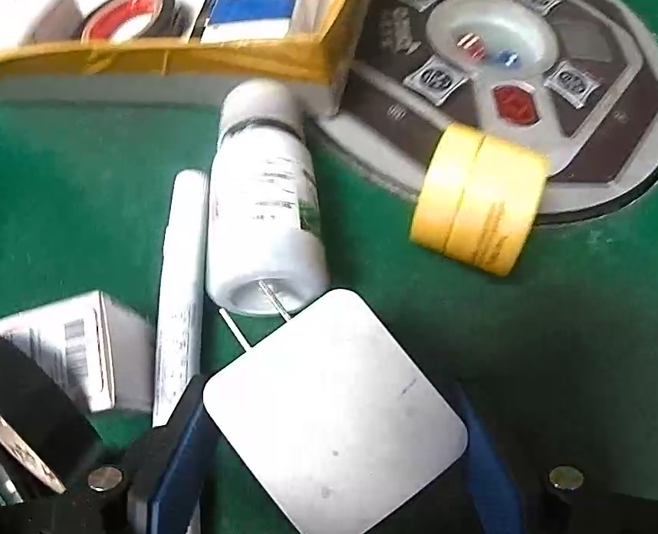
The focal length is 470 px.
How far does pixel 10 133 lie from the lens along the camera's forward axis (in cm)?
20.4

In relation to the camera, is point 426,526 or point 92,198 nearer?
point 426,526

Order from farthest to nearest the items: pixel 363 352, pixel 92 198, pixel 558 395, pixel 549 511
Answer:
1. pixel 92 198
2. pixel 558 395
3. pixel 363 352
4. pixel 549 511

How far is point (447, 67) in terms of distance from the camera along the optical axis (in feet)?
0.607

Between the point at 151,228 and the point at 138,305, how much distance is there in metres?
0.030

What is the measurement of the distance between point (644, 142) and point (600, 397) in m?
0.111

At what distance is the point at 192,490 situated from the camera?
0.088 meters

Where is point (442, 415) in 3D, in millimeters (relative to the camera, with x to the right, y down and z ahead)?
(25, 33, 100)

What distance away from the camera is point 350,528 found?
0.304 ft

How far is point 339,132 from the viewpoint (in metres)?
0.177

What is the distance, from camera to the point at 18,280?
6.70 inches

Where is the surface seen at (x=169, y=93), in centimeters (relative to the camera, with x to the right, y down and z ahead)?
(-6.7, -7.2, 17.9)

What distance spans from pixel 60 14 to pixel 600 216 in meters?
0.273

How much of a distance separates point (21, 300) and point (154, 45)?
0.380 feet

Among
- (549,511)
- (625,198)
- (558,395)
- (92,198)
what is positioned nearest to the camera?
(549,511)

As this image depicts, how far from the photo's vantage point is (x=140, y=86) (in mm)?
177

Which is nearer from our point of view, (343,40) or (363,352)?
(363,352)

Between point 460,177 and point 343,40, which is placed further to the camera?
point 343,40

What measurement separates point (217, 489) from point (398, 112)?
0.152 meters

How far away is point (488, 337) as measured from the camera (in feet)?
0.476

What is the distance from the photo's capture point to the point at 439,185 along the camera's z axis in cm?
12.7

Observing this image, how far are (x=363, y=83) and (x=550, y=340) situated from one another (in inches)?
4.89

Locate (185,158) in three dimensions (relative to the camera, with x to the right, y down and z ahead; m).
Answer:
(-0.058, -0.044, 0.181)
